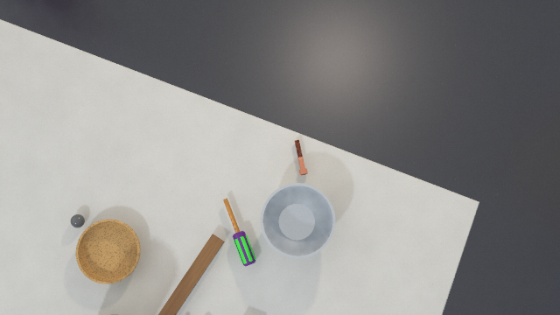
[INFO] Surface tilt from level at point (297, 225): 0 deg
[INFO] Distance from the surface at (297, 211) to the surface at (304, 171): 3.0 inches
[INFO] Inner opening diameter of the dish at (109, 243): 4.2 inches
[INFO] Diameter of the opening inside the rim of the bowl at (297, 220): 4.8 inches
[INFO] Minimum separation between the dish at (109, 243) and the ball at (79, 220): 0.5 inches
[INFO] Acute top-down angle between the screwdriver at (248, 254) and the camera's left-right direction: 68 deg
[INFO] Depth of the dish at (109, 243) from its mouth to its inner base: 0.8 inches
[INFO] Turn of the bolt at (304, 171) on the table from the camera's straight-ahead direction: 13 deg
